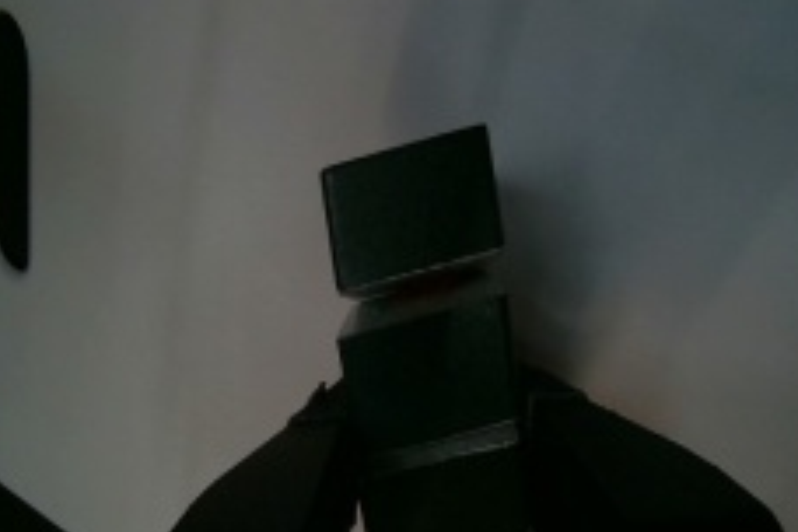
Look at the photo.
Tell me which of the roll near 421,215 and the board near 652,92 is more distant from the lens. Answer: the board
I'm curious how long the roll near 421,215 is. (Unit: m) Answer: 0.034 meters
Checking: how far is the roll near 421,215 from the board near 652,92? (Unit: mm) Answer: 80 millimeters
